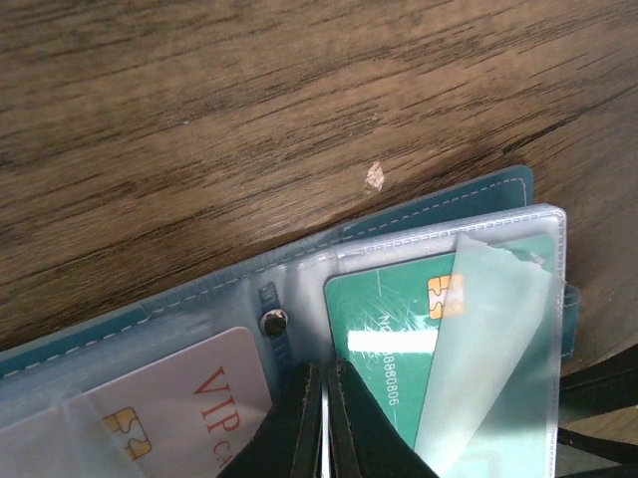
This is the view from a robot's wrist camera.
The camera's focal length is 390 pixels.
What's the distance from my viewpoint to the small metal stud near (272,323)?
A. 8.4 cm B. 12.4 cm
A
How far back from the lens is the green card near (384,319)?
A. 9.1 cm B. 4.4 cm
A
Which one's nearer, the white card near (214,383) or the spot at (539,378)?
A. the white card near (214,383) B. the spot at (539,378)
A
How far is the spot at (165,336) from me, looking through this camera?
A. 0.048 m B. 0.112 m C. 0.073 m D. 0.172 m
C
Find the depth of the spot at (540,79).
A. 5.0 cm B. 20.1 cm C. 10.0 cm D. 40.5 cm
C
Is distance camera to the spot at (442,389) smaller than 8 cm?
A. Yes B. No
B
